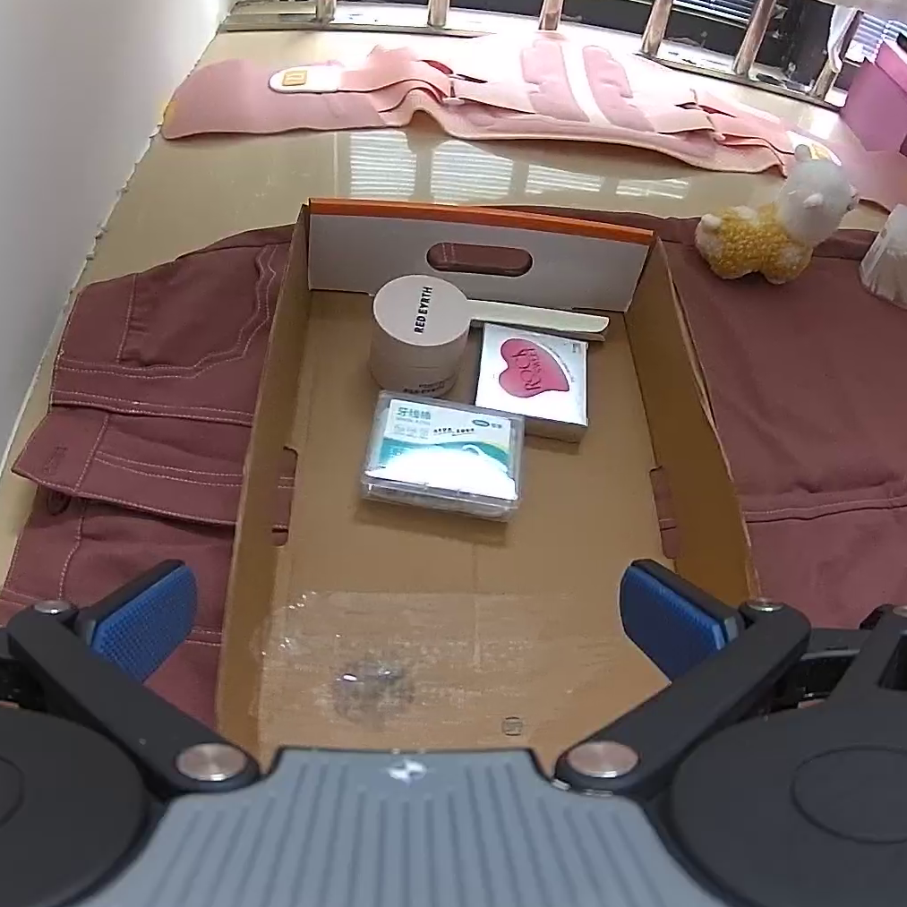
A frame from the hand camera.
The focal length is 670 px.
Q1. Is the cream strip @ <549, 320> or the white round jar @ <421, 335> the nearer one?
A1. The white round jar, it seems.

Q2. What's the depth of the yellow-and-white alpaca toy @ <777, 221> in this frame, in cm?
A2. Approximately 44.3 centimetres.

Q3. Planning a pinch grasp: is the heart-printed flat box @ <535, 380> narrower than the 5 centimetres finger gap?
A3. No.

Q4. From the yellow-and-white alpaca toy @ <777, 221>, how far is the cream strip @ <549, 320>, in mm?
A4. 212 millimetres

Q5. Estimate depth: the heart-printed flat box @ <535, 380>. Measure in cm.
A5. Its depth is about 38.6 centimetres.

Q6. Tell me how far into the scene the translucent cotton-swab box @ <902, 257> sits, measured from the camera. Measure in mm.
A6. Looks like 458 millimetres.

